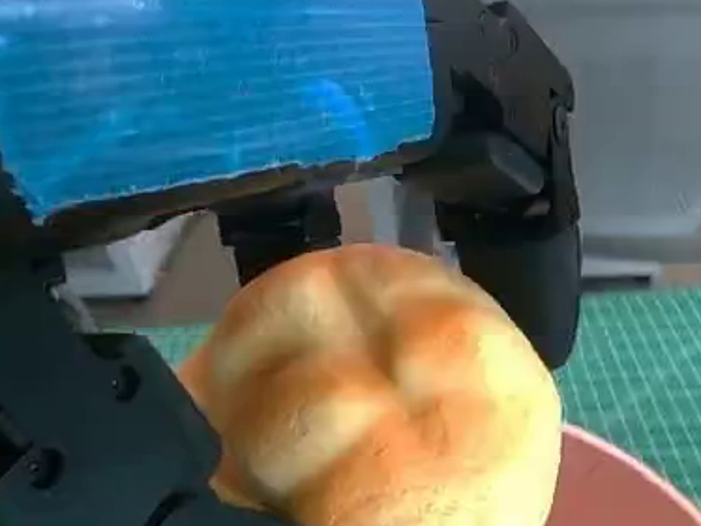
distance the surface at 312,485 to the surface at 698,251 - 0.998 meters.
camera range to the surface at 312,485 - 0.115 meters.
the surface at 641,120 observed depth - 0.908 meters.
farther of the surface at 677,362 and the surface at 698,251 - The surface at 698,251.
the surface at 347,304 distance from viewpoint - 0.131 meters.
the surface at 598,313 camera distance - 0.437 meters.
